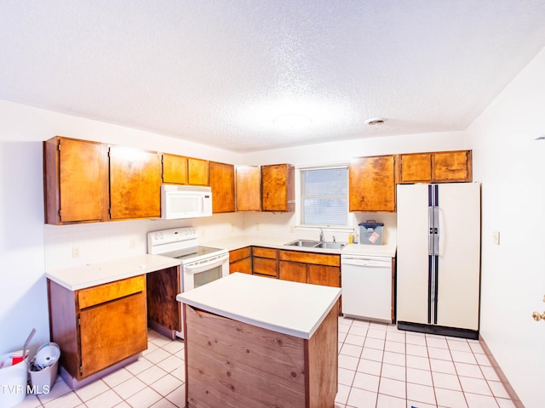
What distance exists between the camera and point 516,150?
1825 millimetres

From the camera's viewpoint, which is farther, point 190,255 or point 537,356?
point 190,255

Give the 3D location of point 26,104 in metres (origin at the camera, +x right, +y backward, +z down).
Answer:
(-2.13, -2.19, -0.87)

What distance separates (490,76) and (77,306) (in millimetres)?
3524

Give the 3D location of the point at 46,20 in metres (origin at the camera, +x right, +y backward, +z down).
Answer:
(-1.08, -1.21, -0.88)

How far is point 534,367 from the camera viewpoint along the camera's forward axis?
1.57 metres

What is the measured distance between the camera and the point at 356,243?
3.68 m

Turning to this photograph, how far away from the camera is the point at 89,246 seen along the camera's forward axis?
259 centimetres

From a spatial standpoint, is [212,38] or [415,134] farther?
[415,134]

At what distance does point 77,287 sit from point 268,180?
275cm

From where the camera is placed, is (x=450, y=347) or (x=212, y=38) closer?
(x=212, y=38)

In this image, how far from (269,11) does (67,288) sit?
2.42 m

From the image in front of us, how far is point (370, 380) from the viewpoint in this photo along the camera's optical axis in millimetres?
2119

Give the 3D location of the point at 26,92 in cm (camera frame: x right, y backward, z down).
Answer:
(-191, -196, -87)

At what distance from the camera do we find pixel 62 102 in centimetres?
217

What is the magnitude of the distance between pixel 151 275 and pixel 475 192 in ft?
12.3

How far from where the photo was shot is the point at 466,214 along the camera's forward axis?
2699 millimetres

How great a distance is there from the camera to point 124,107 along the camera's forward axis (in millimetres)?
2309

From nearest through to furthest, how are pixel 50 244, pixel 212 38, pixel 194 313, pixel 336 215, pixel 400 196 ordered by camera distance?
pixel 212 38 < pixel 194 313 < pixel 50 244 < pixel 400 196 < pixel 336 215

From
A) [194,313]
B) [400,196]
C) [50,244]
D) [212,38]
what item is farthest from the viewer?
[400,196]

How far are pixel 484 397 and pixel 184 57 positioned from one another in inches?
125

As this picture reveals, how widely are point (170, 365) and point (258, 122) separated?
2587 millimetres

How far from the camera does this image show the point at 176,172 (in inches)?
121
